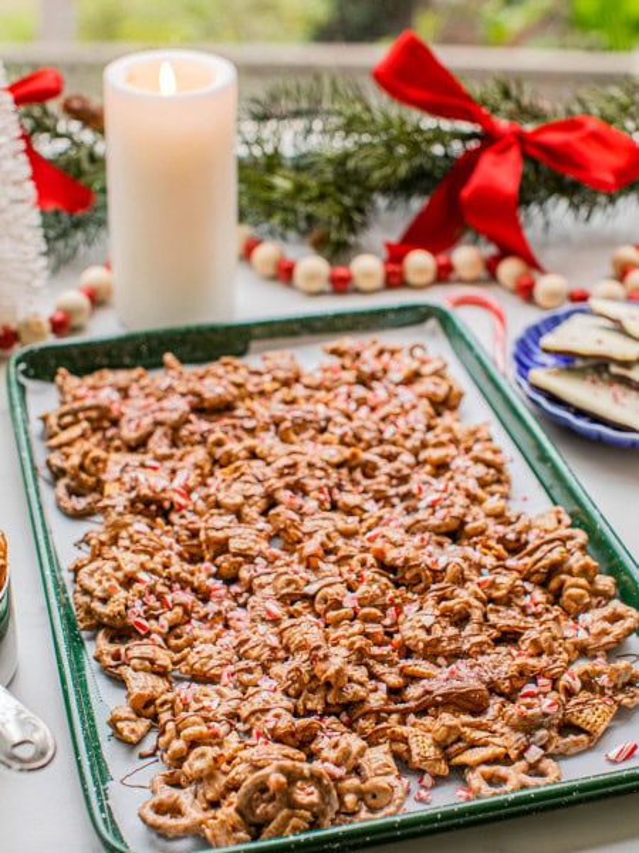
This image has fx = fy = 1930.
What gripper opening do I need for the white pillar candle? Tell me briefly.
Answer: My estimate is 7.3 cm.
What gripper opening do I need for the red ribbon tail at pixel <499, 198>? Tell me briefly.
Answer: My estimate is 3.4 cm.
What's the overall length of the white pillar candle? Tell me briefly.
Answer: My estimate is 15.6 cm.
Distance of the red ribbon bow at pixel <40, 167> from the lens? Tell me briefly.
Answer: It's about 114.4 cm away.
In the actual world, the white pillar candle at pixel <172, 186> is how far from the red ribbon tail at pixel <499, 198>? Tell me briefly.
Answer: My estimate is 20.4 cm.
